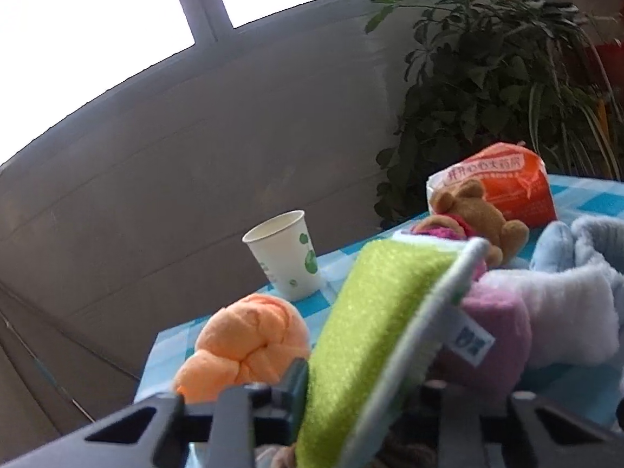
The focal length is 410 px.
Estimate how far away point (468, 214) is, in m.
0.312
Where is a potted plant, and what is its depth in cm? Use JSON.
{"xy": [496, 65], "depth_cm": 69.2}
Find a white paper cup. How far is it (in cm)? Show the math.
Pixel: (279, 244)
Opposite edges: (260, 266), (313, 249)
Size in the image = √((313 - 260)² + (266 - 249)²) = 56 px
True size ≈ 5.7 cm
Distance from the camera = focal length × true size / size in the image = 410 × 5.7 / 56 = 41.7 cm
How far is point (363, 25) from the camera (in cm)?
85.6
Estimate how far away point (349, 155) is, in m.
0.940
